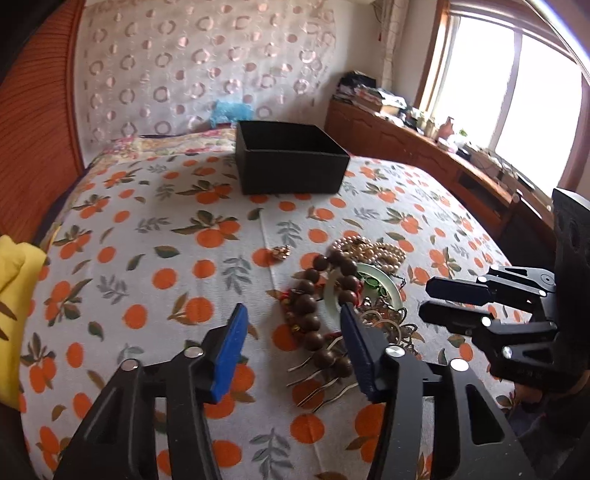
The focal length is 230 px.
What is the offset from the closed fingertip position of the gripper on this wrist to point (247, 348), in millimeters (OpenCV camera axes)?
(-31, 29, 8)

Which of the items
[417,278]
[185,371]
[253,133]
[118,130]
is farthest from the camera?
[118,130]

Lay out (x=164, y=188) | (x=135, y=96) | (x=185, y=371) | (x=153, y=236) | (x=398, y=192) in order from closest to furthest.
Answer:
1. (x=185, y=371)
2. (x=153, y=236)
3. (x=164, y=188)
4. (x=398, y=192)
5. (x=135, y=96)

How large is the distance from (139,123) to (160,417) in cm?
216.3

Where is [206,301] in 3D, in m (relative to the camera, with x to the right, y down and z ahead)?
(-0.065, 0.037, 0.156)

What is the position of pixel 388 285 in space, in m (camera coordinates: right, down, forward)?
(0.081, 0.030, 0.185)

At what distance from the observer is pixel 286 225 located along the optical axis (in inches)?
9.01

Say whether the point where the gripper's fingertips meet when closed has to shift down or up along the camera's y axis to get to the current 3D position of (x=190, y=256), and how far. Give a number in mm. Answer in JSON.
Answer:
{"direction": "up", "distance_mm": 30}

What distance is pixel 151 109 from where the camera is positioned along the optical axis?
135.1cm

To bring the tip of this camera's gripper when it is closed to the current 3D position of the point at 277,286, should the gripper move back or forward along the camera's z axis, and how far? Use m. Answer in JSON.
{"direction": "forward", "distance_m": 0.046}

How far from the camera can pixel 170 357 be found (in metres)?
0.120

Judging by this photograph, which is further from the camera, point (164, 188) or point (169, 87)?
point (169, 87)

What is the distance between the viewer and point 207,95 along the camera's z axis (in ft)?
4.975

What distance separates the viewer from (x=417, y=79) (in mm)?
1350

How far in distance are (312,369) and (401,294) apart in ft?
0.363

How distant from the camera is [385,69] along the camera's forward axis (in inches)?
57.93

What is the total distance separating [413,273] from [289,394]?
0.563ft

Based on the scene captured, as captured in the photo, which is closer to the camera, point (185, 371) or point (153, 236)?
point (185, 371)

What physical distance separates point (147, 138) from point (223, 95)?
0.933m

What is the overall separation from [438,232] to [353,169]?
17.8cm

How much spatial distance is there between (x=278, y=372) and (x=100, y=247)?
0.203m

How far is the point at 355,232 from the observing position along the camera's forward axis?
0.242 m

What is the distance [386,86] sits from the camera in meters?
1.592

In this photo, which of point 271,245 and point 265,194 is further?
point 265,194

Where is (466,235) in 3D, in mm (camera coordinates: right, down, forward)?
(287, -27, 300)

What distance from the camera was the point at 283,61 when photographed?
4.881 ft

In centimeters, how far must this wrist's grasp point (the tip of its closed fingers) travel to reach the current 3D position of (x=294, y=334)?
3.1
